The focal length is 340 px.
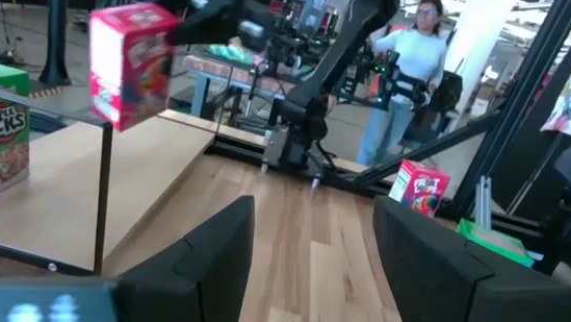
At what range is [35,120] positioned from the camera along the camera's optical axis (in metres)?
0.525

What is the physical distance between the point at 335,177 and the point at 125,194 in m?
0.404

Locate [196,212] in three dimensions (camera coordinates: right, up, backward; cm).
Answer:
(-12.8, -7.3, -48.7)

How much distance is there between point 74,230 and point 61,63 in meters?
3.717

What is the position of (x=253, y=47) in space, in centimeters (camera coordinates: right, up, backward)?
(-3.8, 13.4, -39.6)

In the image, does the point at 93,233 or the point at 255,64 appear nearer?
the point at 93,233

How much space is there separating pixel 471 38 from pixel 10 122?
468.1 cm

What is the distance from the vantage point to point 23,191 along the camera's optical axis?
35.7 cm

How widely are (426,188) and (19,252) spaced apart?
1.760 ft

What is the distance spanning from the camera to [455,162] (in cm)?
67.5

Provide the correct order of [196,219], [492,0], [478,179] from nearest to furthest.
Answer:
[196,219], [478,179], [492,0]

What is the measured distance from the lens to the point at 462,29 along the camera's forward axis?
3.991 m

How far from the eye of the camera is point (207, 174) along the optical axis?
59.8 cm

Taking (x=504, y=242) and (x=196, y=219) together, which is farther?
(x=196, y=219)

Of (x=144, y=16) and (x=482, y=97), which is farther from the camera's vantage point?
(x=482, y=97)

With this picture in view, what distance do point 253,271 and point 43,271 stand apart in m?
0.210

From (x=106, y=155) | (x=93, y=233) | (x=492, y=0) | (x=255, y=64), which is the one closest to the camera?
(x=106, y=155)

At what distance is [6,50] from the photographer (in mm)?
3266

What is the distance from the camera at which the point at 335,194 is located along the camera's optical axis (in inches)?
26.10

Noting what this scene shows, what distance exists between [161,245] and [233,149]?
12.13 inches

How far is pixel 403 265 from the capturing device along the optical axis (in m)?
0.085

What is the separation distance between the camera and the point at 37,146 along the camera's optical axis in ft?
1.456

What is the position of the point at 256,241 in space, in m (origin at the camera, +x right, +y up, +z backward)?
(-0.040, -0.109, -0.464)
